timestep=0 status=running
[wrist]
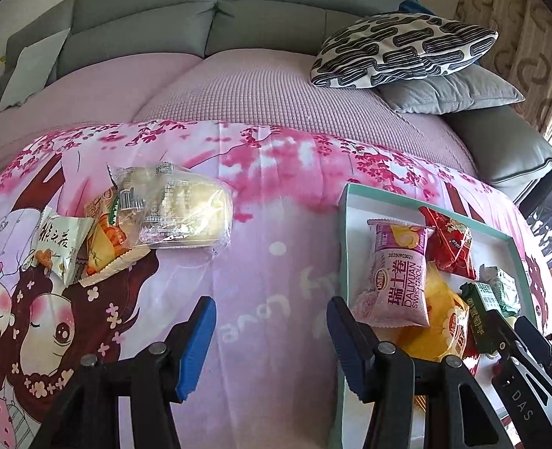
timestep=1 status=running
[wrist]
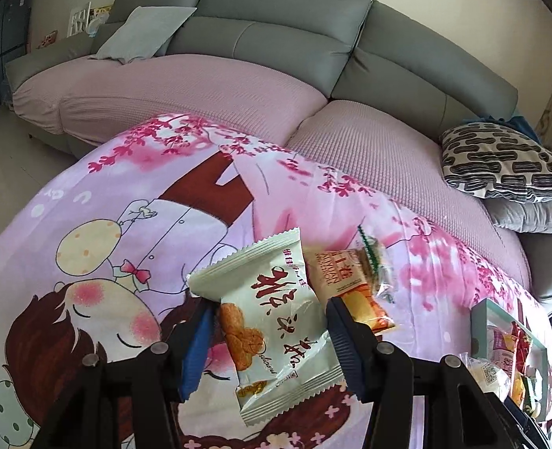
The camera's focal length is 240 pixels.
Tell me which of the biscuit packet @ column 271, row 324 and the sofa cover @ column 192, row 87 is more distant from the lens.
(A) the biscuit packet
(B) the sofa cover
B
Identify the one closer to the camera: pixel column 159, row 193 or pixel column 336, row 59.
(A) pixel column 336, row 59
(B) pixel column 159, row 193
B
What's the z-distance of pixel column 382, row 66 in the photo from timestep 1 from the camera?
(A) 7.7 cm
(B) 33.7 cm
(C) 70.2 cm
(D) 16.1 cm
C
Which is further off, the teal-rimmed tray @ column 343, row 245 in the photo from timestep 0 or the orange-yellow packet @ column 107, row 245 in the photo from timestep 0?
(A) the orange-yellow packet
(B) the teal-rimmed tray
B
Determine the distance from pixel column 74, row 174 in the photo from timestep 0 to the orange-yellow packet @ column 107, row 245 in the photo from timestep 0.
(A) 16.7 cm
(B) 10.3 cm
A
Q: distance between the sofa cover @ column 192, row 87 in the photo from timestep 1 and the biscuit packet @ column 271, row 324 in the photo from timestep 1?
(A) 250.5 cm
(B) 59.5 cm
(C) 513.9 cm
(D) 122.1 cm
B
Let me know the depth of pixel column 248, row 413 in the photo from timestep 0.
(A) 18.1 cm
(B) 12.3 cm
B
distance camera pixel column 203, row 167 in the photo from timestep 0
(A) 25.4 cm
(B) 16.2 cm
A
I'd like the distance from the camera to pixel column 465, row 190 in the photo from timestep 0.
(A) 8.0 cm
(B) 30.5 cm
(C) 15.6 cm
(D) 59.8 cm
B
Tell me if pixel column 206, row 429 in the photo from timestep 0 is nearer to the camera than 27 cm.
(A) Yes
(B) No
A
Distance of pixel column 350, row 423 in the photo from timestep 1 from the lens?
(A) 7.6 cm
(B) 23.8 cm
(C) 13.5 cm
C
